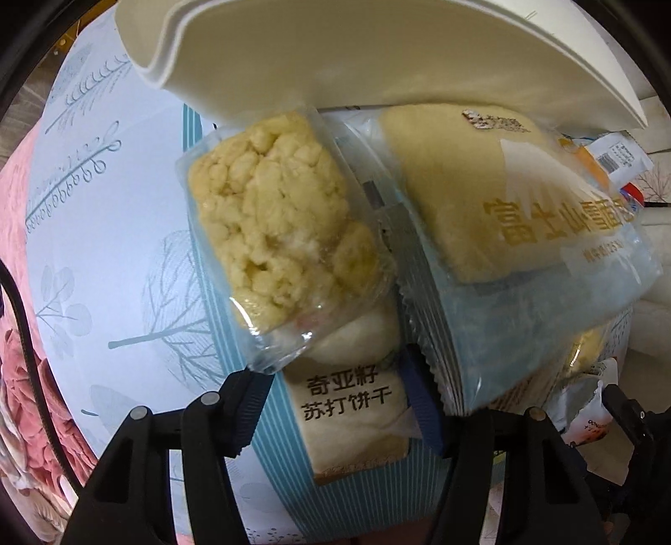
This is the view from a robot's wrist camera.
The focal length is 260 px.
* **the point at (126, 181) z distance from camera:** 10 centimeters
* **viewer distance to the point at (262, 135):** 8 centimeters
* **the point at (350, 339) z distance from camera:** 11 centimeters
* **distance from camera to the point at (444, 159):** 8 centimeters
